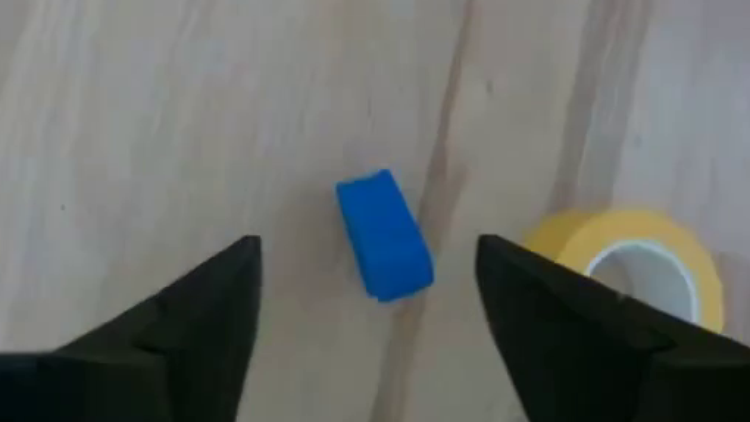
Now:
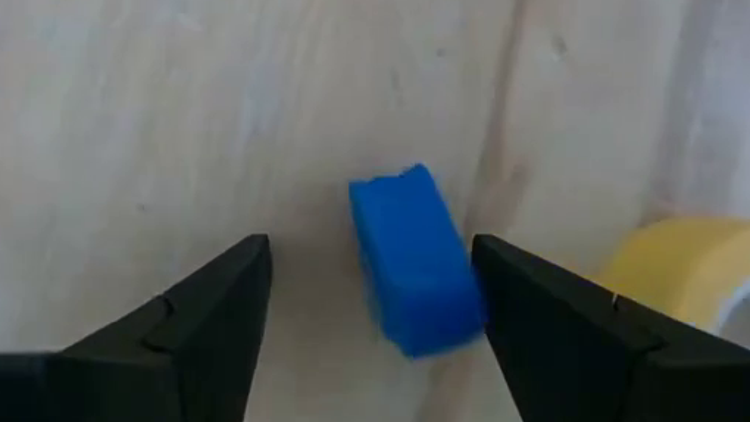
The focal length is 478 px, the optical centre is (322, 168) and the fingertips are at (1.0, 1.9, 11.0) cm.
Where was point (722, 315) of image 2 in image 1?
[592, 265]
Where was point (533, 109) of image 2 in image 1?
[469, 131]
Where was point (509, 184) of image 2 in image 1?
[453, 181]
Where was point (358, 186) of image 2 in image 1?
[341, 186]
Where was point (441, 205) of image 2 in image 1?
[401, 198]
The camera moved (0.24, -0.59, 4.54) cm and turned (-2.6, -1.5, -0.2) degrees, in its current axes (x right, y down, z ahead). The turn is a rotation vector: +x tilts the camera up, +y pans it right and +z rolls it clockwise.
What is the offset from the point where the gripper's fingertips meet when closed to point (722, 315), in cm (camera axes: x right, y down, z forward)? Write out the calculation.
Match in image 1: (592, 265)
Lens distortion: small
With the camera's turn undone = (592, 265) rotated by (2.6, 1.5, 0.2) degrees = (606, 245)
Shift in x = 606 − 722 = -116 px
Pixels from centre = 606 − 322 = 284 px
Depth = (focal length × move right − pixels from centre × move ahead) / shift = (478 × 0.24 − 284 × 4.54) / (-116) = (114.72 − 1289.36) / (-116) = -1174.64 / (-116) = 10.1 cm
Right of the camera ≈ 8.6 cm
Down from the camera ≈ 3.2 cm
Offset = (right, down, depth) − fingertips = (8.6, 3.2, 10.1) − (1.0, 1.9, 11.0) = (7.6, 1.3, -0.9) cm
Between the fingers? no
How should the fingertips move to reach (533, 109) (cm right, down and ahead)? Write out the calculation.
Match in image 1: (469, 131)
Lens distortion: small
With the camera's turn undone = (469, 131) rotated by (2.6, 1.5, 0.2) degrees = (484, 109)
Shift in x = 484 − 533 = -49 px
Pixels from centre = 484 − 322 = 162 px
Depth = (focal length × move right − pixels from centre × move ahead) / shift = (478 × 0.24 − 162 × 4.54) / (-49) = (114.72 − 735.48) / (-49) = -620.76 / (-49) = 12.7 cm
Right of the camera = (x − centre x) × depth / focal length = (533 − 322) × 12.7 / 478 = 5.6 cm
Down from the camera = (y − centre y) × depth / focal length = (109 − 168) × 12.7 / 478 = -1.6 cm
Offset = (right, down, depth) − fingertips = (5.6, -1.6, 12.7) − (1.0, 1.9, 11.0) = (4.6, -3.5, 1.7) cm
Between the fingers? no
